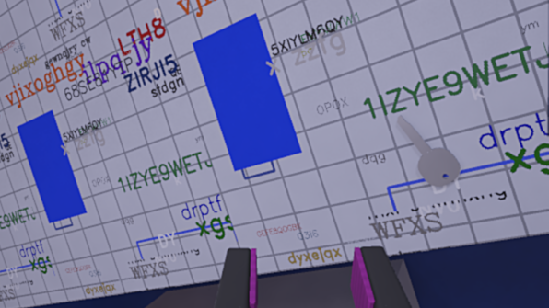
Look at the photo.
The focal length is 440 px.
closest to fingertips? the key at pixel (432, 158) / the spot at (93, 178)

the key at pixel (432, 158)

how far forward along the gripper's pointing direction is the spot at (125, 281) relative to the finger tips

25.9 centimetres

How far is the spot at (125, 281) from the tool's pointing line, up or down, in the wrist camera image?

down: 28.1 centimetres

